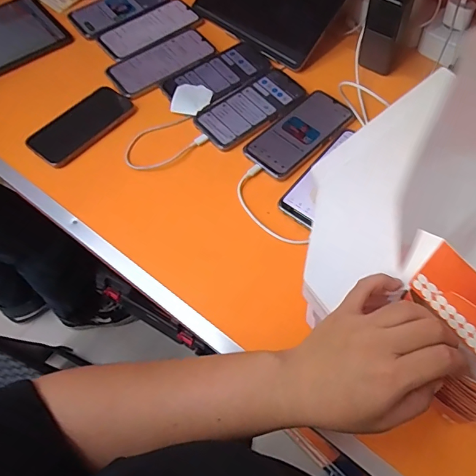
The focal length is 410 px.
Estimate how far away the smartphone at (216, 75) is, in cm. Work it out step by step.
Opposite edges: (169, 99), (260, 52)
True size parallel to the image plane ≈ 16.4 cm
Apparent size = sqrt((260 - 169)^2 + (99 - 52)^2) = 102 px
Depth = focal length * true size / apparent size = 410 * 16.4 / 102 = 65.9 cm
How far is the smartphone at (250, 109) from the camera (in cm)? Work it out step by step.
Opposite edges: (206, 135), (291, 78)
True size parallel to the image plane ≈ 15.8 cm
Apparent size = sqrt((291 - 206)^2 + (135 - 78)^2) = 102 px
Depth = focal length * true size / apparent size = 410 * 15.8 / 102 = 63.5 cm
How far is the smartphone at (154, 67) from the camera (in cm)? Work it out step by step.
Opposite edges: (116, 85), (208, 41)
True size parallel to the image plane ≈ 16.7 cm
Apparent size = sqrt((208 - 116)^2 + (85 - 41)^2) = 102 px
Depth = focal length * true size / apparent size = 410 * 16.7 / 102 = 67.1 cm
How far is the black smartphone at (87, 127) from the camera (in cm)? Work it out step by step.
Opposite edges: (39, 156), (124, 96)
True size parallel to the image plane ≈ 15.2 cm
Apparent size = sqrt((124 - 39)^2 + (156 - 96)^2) = 104 px
Depth = focal length * true size / apparent size = 410 * 15.2 / 104 = 59.9 cm
